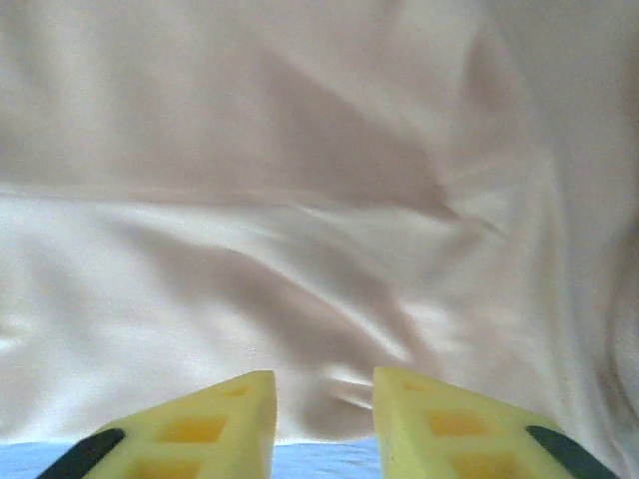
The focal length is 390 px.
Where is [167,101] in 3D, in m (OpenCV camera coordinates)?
(-0.043, -0.039, 0.109)

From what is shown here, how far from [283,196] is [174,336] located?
0.062 meters

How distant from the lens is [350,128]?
0.359 feet

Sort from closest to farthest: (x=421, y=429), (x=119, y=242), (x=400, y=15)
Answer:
(x=421, y=429)
(x=400, y=15)
(x=119, y=242)

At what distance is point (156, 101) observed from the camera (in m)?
0.109

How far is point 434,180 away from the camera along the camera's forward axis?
113 mm

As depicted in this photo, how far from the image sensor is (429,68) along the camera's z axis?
0.342 ft

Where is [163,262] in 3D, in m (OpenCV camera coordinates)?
(-0.050, 0.007, 0.124)

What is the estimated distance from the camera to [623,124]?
10.8cm

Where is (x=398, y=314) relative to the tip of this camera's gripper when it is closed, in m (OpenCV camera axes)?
(0.024, -0.011, 0.033)

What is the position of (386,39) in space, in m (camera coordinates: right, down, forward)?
(0.017, -0.053, 0.102)

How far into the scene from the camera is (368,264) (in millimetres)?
122

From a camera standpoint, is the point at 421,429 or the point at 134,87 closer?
the point at 421,429

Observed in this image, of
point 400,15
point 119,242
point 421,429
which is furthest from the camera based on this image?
point 119,242

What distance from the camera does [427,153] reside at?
111 millimetres

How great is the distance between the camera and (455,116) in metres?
0.108

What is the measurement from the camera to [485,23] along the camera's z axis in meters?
0.101

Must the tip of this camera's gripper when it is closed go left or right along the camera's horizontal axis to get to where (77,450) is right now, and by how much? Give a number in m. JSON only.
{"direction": "left", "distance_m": 0.039}

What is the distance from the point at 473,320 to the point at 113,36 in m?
0.136

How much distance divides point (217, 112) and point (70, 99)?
4.2 centimetres

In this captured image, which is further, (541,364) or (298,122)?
(541,364)

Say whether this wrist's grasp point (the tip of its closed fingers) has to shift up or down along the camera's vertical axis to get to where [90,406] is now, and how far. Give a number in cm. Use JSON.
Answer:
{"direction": "down", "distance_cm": 2.6}

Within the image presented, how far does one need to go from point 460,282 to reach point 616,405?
7.4 centimetres

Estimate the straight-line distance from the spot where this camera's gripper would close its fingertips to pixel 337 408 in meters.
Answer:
0.051

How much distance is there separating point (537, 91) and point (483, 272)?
0.054 metres

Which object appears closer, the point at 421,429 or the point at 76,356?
the point at 421,429
